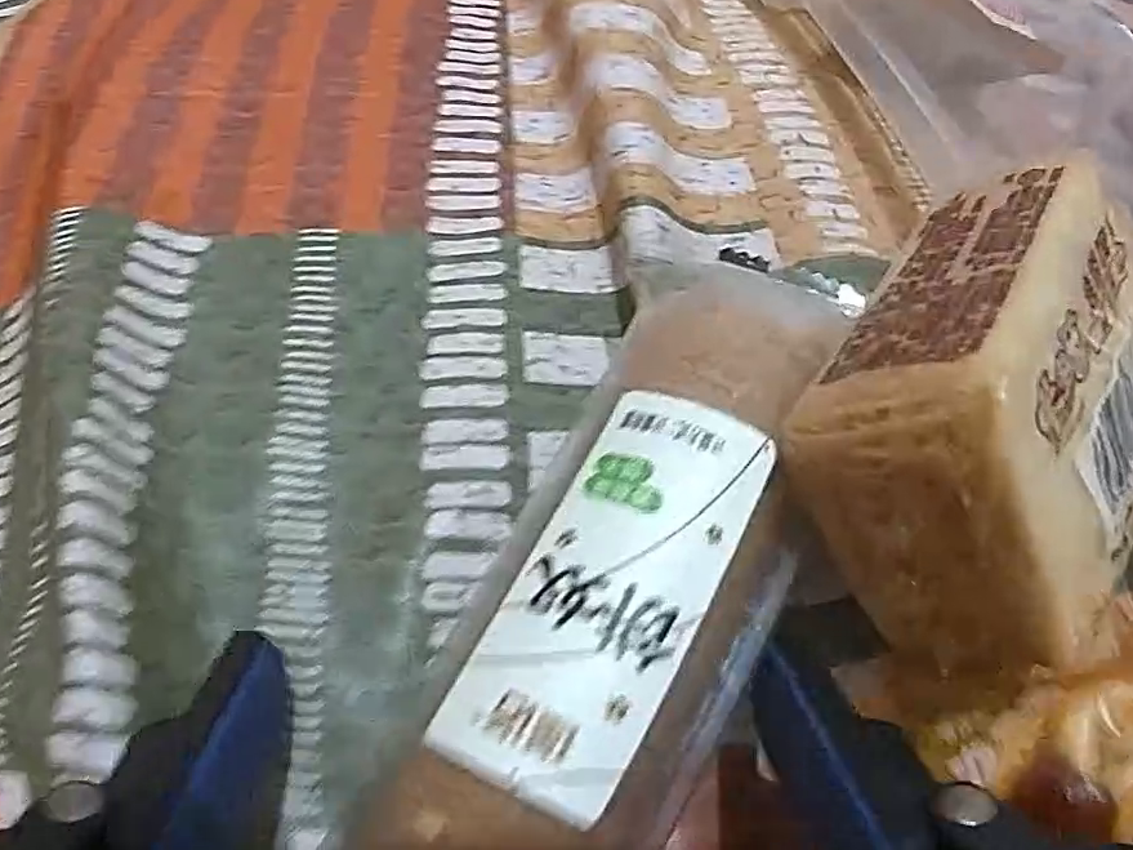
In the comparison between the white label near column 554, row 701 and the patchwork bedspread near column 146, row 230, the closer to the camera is the white label.
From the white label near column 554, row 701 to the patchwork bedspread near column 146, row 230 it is 13.8 cm.
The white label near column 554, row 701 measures 2.4 cm across.
